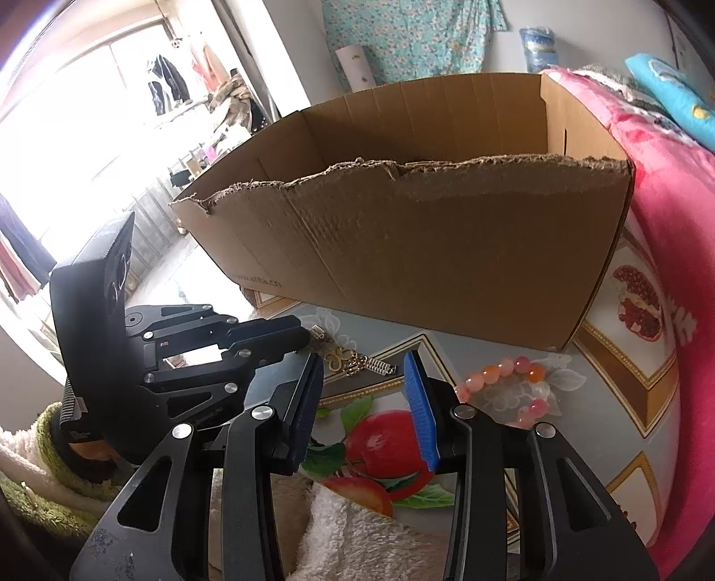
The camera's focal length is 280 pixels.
Operator: Is the point at (296,404) less than 0.039 m from the camera?
Robot: no
Operator: how far away is the point at (368,349) from the point at (559,327)
(in m) Leave out the unit.
Robot: 0.111
Operator: How much farther off is the point at (559,327) than the point at (418,396)? (in m) Leave out the unit.
Robot: 0.020
Operator: How far apart, point to point, are the point at (464,220) and the point at (424,67)? (in m) Leave out the unit.
Robot: 2.186
Operator: What's the depth of the point at (464,220) in this frame? (in m) Leave out the unit.
Robot: 0.089
Operator: distance camera the point at (424,67)
(in m) Leave out the unit.
Robot: 1.481
Operator: At what distance from the camera does the point at (368,349) appear? (in m) Leave out the unit.
Robot: 0.168
